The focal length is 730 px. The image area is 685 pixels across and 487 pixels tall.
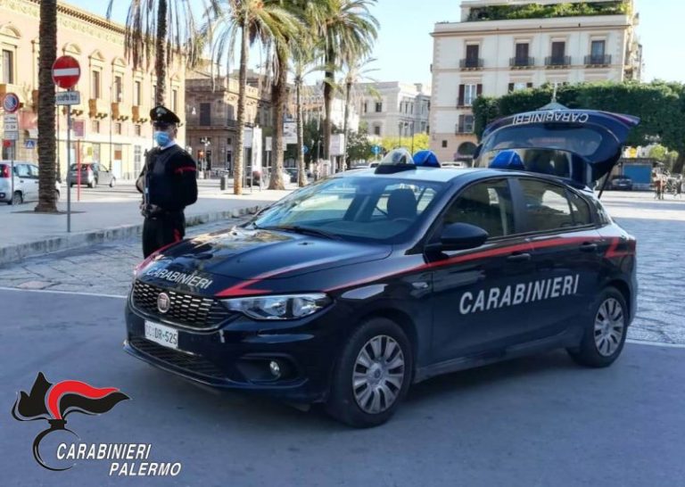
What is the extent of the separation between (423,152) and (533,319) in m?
1.74

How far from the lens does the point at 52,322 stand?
664 cm

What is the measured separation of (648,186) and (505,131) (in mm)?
53544

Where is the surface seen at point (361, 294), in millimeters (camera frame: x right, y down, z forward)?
(108, 288, 4102)

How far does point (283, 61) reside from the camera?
30266mm

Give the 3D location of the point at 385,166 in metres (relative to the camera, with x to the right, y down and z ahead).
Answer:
(0.33, -0.59, 5.57)

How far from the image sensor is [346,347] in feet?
13.4

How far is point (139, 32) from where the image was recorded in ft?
74.6

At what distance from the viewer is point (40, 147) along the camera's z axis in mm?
16219

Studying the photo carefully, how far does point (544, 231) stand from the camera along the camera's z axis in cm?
541

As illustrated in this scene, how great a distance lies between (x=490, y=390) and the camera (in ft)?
16.9

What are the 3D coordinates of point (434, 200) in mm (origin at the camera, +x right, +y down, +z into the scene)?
(607, -284, 4809)

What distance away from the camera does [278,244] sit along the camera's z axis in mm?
4508

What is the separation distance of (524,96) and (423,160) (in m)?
55.9

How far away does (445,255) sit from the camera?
462 cm

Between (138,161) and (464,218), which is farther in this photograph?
(138,161)

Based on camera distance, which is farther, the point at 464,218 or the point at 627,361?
the point at 627,361

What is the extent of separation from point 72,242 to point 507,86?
62.2 metres

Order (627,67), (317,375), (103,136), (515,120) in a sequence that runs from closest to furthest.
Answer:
1. (317,375)
2. (515,120)
3. (103,136)
4. (627,67)

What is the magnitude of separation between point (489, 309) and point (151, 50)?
21.2 meters

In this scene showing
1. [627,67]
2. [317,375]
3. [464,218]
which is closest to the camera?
[317,375]

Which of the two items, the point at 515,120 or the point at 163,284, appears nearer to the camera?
the point at 163,284

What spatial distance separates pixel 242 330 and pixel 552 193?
298 cm
